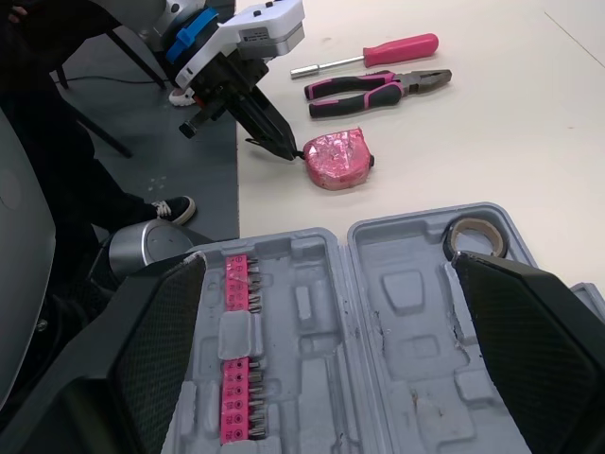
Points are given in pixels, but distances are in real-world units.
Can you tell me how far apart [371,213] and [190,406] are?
0.196 m

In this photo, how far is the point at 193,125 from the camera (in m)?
0.305

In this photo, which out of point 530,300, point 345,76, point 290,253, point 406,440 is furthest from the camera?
point 345,76

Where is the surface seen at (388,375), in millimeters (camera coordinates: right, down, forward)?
(53, 88, 225)

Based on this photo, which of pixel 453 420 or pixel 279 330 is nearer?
pixel 453 420

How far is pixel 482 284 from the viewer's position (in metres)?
0.088

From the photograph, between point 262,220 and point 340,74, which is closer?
point 262,220

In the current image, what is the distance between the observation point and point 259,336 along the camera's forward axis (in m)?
0.244

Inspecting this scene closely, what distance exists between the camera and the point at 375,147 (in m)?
0.356

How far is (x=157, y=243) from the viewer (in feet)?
1.223

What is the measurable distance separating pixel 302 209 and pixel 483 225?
0.477ft

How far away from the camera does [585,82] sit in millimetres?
384

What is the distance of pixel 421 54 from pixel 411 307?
313 millimetres

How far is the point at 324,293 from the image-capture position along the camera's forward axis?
26.1 cm

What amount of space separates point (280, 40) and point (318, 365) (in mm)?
222

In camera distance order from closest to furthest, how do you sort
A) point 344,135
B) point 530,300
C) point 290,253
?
point 530,300 → point 290,253 → point 344,135

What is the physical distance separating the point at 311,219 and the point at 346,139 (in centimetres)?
8.4

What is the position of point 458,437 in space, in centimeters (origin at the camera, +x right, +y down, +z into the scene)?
(8.7, 11.5, 20.4)

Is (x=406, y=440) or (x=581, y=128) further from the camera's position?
(x=581, y=128)

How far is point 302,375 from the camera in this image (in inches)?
8.83

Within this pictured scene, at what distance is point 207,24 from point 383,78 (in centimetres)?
19.1

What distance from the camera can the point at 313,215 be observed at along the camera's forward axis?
0.317 metres

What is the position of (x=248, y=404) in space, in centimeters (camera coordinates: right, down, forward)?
(-3.2, 10.2, 21.7)
